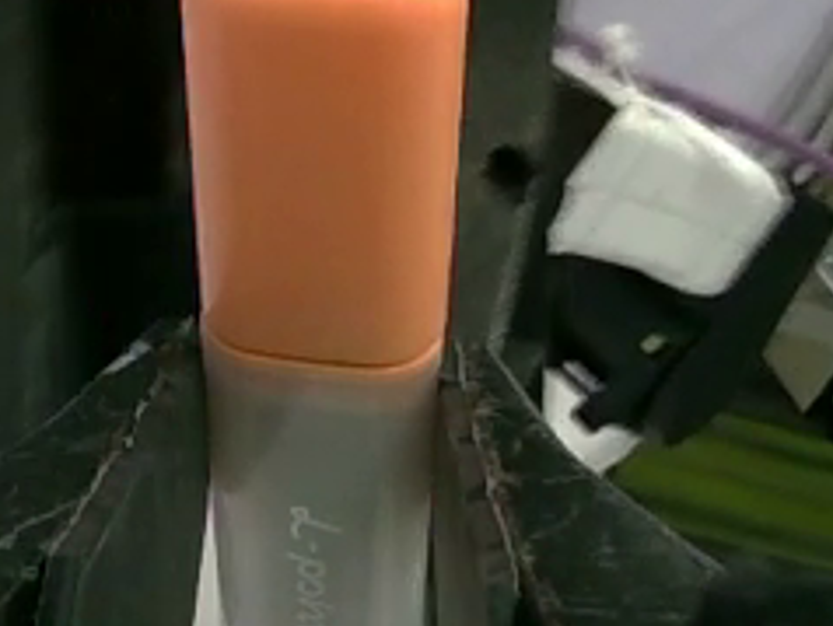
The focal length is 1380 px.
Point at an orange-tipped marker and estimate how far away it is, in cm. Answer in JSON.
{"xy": [323, 22], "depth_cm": 11.4}
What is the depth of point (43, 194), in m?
0.19
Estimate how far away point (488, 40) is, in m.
0.20
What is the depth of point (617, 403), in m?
0.56
